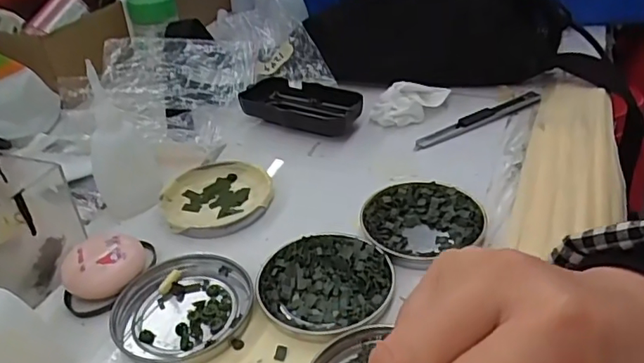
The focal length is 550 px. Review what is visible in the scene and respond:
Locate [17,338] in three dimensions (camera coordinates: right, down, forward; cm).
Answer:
(-14.6, 7.5, 26.5)

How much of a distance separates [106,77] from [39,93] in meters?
0.060

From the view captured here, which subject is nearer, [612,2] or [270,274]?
[270,274]

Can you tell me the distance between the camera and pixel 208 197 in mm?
414

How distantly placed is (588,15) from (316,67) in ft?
1.016

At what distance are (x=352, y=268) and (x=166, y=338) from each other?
0.113m

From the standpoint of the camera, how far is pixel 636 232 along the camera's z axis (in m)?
0.225

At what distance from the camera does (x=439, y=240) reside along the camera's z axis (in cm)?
35.2

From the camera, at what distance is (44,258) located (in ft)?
1.120

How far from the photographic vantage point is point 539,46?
1.734ft

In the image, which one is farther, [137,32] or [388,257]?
[137,32]

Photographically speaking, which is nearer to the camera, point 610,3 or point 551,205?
point 551,205

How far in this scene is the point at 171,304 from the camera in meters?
0.330

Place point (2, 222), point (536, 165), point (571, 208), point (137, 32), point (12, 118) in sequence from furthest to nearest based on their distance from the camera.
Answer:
point (137, 32) > point (12, 118) > point (536, 165) > point (571, 208) > point (2, 222)

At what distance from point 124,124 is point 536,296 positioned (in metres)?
0.311

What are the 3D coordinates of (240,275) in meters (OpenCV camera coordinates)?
(-0.050, 0.057, 0.337)

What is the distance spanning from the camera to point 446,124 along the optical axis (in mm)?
468

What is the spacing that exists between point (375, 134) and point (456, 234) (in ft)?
0.495

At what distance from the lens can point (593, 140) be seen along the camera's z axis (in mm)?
430

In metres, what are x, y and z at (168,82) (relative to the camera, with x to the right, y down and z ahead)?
(-0.145, -0.093, 0.520)

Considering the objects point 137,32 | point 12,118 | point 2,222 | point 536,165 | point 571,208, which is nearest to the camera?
point 2,222

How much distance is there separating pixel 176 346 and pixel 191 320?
0.68 inches

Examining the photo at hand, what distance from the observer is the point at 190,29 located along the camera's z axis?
594 mm
